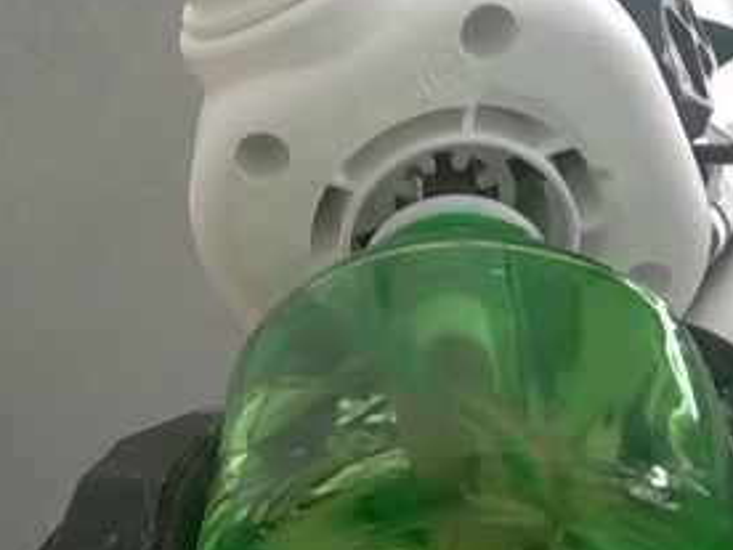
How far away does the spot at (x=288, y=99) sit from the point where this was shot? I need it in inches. approximately 4.5in
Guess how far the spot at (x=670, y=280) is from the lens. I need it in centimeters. approximately 12.9cm
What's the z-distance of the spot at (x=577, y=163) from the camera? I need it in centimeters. approximately 12.2cm
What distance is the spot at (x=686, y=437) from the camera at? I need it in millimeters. approximately 76mm
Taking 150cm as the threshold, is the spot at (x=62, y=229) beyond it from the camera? no
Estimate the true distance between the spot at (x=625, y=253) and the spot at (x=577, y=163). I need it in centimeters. approximately 1.3cm
